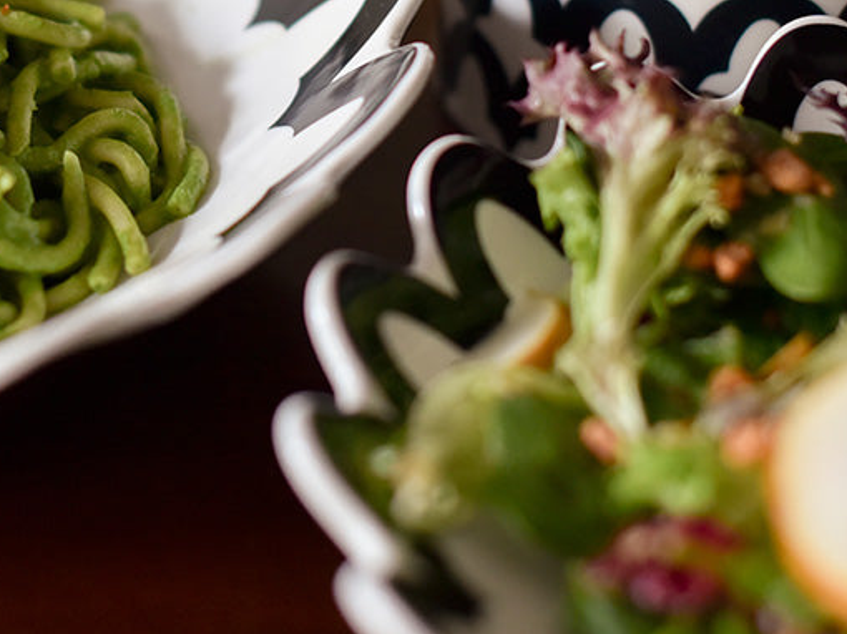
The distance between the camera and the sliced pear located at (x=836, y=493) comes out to 43.8 centimetres.
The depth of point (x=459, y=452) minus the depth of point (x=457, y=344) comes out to -7.6 centimetres.
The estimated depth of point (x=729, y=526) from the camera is 45.4 centimetres.
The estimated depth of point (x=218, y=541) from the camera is 59.0 centimetres.
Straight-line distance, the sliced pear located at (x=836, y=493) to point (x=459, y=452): 8.8 centimetres.
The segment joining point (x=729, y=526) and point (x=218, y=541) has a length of 18.3 centimetres.
